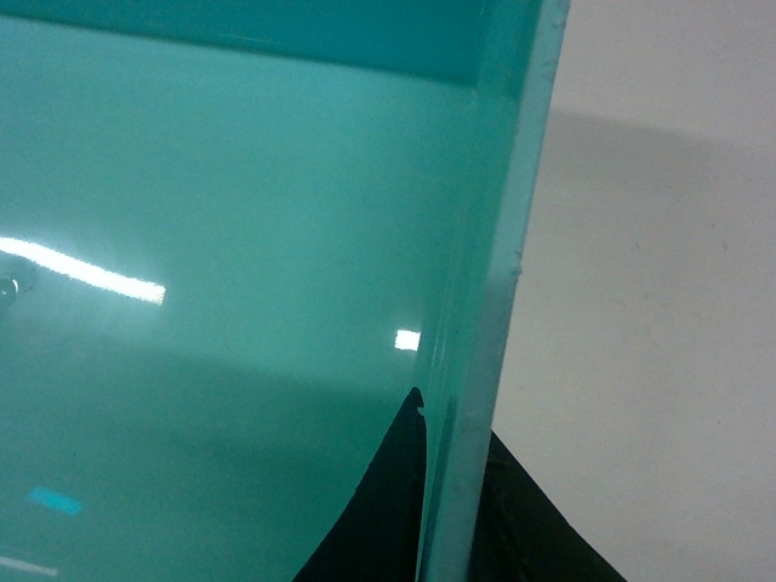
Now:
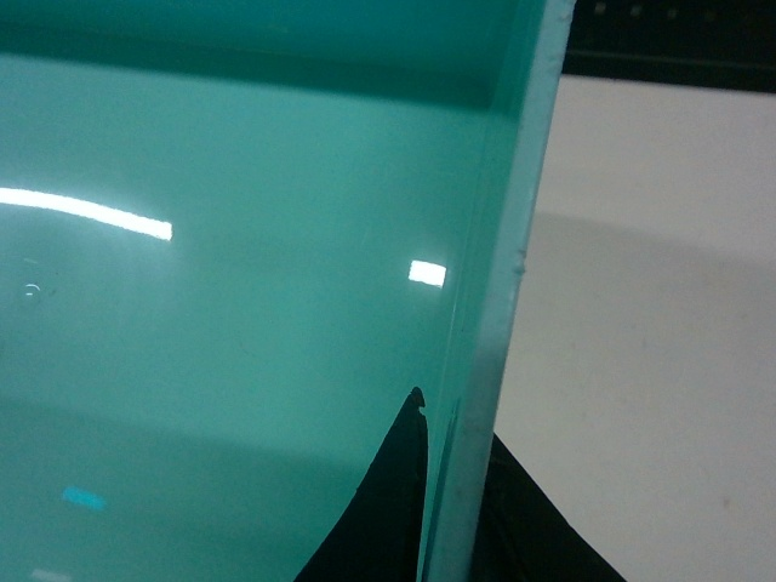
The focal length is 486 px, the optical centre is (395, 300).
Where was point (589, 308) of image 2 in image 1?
[695, 170]
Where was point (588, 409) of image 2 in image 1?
[688, 297]
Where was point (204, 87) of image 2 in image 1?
out of view
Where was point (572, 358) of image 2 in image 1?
[670, 232]
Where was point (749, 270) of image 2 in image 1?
out of view
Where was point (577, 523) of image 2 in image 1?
[668, 436]
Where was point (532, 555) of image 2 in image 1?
on the gripper
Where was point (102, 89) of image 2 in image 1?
out of view
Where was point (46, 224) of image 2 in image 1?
out of view
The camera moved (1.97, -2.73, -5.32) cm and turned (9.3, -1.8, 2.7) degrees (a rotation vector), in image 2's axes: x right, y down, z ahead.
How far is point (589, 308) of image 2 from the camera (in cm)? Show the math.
Same point in image 1: (695, 170)
Lens distortion: small
Corrected for the turn = (695, 170) rotated by (-9.3, 1.8, -2.7) degrees = (702, 236)
Disparity in x = 702 − 589 = 113 px
Pixels from centre = 702 − 395 = 307 px
Depth = (focal length × move right − pixels from centre × move ahead) / disparity = (486 × 1.97 − 307 × (-5.32)) / 113 = (957.42 − (-1633.24)) / 113 = 2590.66 / 113 = 22.9 cm
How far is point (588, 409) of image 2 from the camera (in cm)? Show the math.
Same point in image 1: (688, 297)
Lens distortion: small
Corrected for the turn = (688, 297) rotated by (-9.3, 1.8, -2.7) degrees = (714, 363)
Disparity in x = 714 − 588 = 126 px
Pixels from centre = 714 − 395 = 319 px
Depth = (focal length × move right − pixels from centre × move ahead) / disparity = (486 × 1.97 − 319 × (-5.32)) / 126 = (957.42 − (-1697.08)) / 126 = 2654.5 / 126 = 21.1 cm
